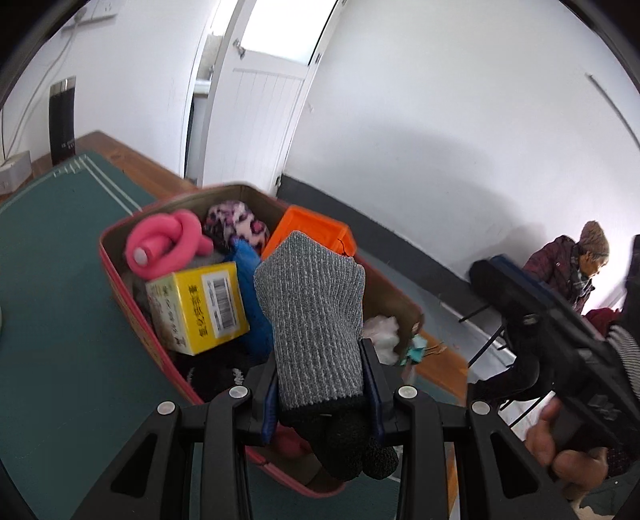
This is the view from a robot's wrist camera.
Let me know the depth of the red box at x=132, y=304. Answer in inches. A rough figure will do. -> 5
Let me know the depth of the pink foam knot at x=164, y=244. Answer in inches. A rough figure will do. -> 6
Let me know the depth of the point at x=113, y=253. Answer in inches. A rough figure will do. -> 6
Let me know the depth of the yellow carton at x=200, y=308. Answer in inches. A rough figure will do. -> 5
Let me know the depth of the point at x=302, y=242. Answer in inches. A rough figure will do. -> 5
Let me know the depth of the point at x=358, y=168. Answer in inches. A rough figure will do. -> 54
